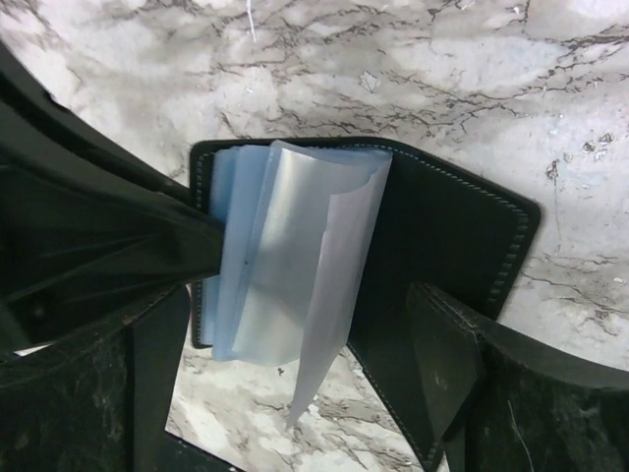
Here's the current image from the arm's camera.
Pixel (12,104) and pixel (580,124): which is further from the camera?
pixel (580,124)
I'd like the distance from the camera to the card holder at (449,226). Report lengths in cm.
21.3
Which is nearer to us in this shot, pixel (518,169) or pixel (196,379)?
pixel (518,169)
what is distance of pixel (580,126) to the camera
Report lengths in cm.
18.8
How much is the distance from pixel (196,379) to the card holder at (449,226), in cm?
21.1
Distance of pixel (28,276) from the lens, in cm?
12.7
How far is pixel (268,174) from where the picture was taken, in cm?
14.8
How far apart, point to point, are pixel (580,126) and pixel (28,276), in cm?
22.2
